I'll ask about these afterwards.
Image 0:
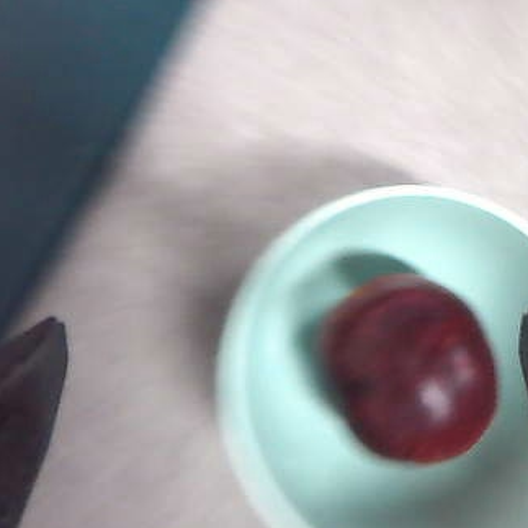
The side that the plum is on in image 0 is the right.
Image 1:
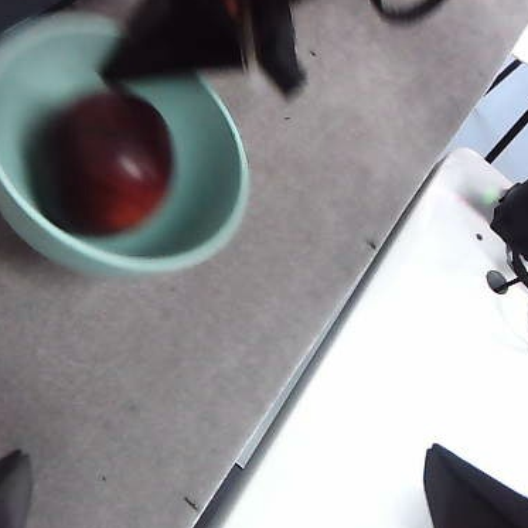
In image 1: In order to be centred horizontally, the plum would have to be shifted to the right.
